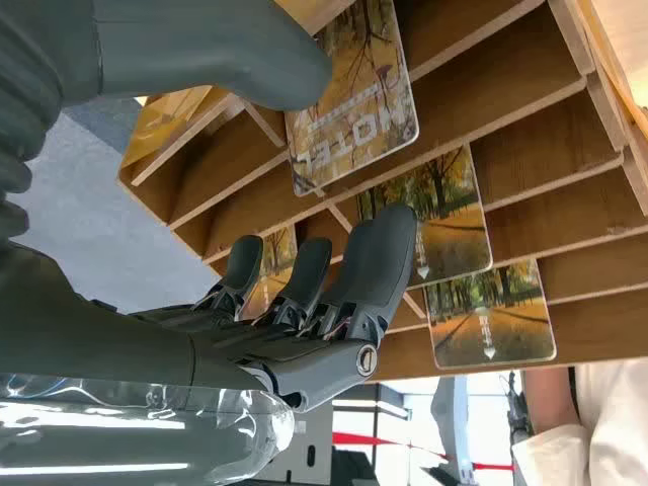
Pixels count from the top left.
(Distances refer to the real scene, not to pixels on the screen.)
The distance from the spot at (536, 311) to the spot at (458, 208) is 6 cm.
In this image, the depth of the spot at (471, 227) is roughly 16 cm.
The z-distance from the camera to the spot at (414, 186) is 18 cm.
The segment joining the spot at (471, 227) and the spot at (434, 256) has a length of 2 cm.
The depth of the spot at (458, 208) is 16 cm.
In this image, the depth of the spot at (434, 256) is roughly 17 cm.
The spot at (536, 311) is at a depth of 19 cm.
